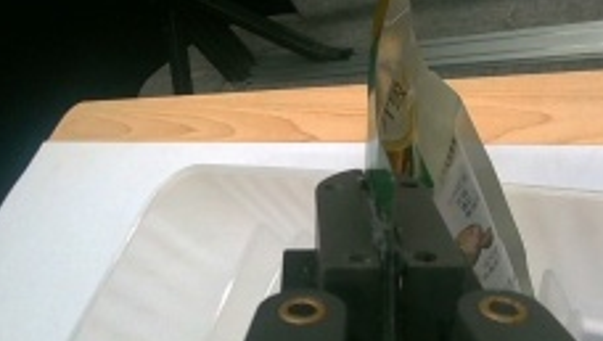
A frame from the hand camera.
(1) What's the camera depth reading for the spot at 265,260 in cm? A rough figure will do. Just the number.
Solution: 26
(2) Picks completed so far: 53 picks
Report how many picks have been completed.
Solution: 53 picks
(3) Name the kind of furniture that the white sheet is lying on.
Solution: a wooden table
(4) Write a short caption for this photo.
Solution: A dark gripper holds a printed packet above a clear plastic tray on a table.
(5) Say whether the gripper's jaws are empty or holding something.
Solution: holding something
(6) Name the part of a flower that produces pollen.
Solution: the anther
(7) Given the spot at 99,70 and the pouch at 419,151, return the one farther from the camera.
Solution: spot at 99,70
